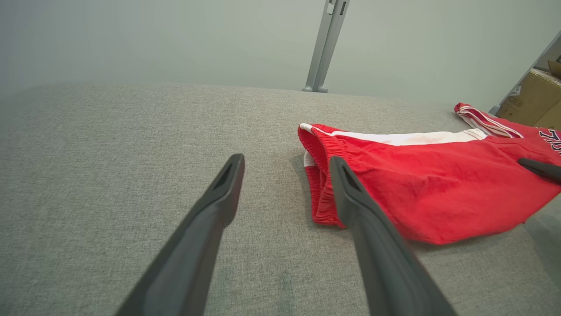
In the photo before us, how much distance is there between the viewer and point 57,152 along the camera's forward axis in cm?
21.5

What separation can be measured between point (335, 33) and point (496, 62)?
2.468ft

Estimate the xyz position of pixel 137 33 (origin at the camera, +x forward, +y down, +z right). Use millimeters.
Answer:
(539, -300, -372)

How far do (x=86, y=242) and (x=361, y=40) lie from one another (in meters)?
0.83

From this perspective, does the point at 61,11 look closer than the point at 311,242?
No

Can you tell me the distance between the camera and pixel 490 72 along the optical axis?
34.60 inches

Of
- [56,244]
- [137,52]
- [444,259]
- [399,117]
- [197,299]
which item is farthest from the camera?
[137,52]

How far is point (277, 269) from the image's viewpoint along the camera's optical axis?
0.563 feet

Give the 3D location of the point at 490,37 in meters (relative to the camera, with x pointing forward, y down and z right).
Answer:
(0.776, -0.432, 0.810)

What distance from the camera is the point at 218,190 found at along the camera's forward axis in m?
0.08

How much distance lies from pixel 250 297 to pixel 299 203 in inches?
3.74

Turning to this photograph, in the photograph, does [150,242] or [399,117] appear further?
[399,117]

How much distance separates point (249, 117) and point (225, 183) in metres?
0.24

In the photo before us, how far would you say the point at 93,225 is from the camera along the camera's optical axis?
169 mm

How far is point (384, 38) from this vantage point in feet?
2.38

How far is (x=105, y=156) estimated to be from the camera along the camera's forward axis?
22.1 centimetres

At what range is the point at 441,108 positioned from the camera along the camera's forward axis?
0.48 metres

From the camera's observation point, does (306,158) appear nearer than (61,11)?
Yes

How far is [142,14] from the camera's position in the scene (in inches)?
20.04

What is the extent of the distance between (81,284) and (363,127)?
37.1cm

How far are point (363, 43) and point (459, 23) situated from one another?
36.8 cm

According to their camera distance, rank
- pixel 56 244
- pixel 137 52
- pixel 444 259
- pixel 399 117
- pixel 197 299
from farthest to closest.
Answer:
1. pixel 137 52
2. pixel 399 117
3. pixel 444 259
4. pixel 56 244
5. pixel 197 299

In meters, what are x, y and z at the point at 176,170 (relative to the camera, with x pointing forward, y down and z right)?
(0.224, 0.023, -0.110)
